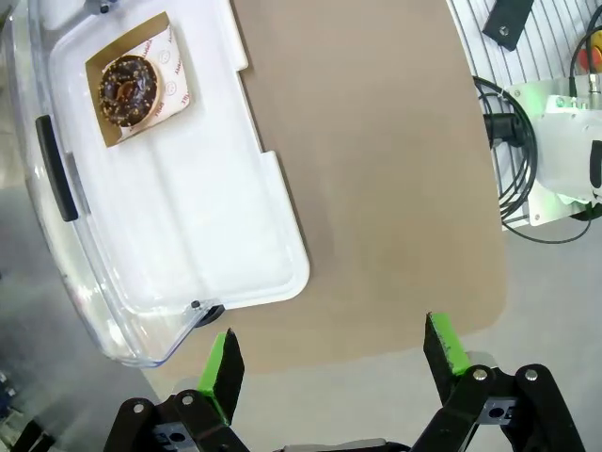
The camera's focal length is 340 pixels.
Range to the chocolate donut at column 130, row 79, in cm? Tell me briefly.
35.6 centimeters from the camera.
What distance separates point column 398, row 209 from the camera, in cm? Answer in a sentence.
The camera is 39.5 centimeters from point column 398, row 209.
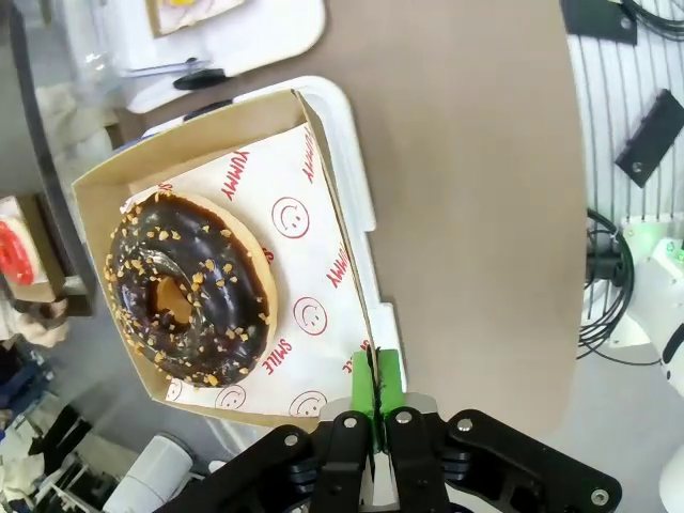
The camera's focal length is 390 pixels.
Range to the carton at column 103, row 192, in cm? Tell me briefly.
16.2 centimeters from the camera.
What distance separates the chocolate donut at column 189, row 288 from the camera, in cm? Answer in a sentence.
The camera is 14.0 centimeters from the chocolate donut at column 189, row 288.
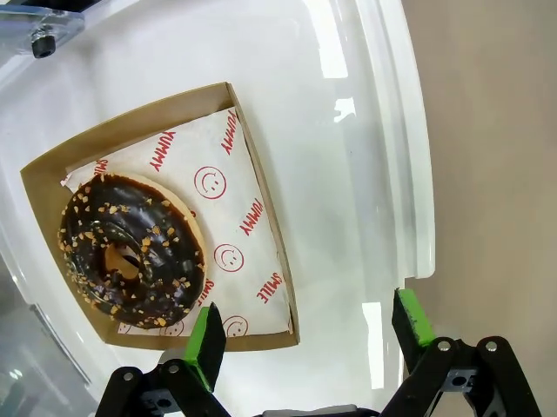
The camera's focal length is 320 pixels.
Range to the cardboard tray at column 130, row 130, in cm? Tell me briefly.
14.4 centimeters from the camera.
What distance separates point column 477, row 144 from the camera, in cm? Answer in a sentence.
The camera is 14.2 centimeters from point column 477, row 144.
